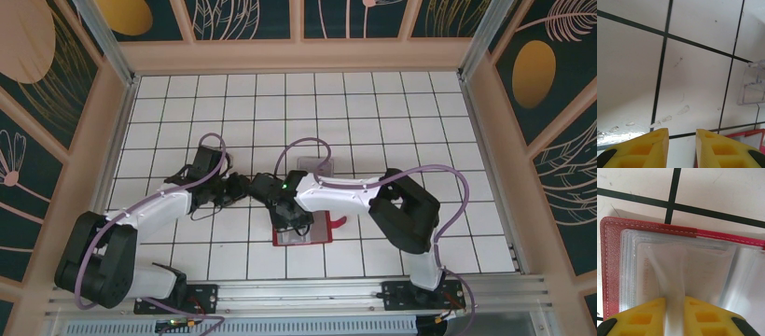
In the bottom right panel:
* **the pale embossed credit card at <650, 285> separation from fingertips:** 0.02m
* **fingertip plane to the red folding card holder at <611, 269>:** 0.01m
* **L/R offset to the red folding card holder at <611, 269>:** Left by 0.04m
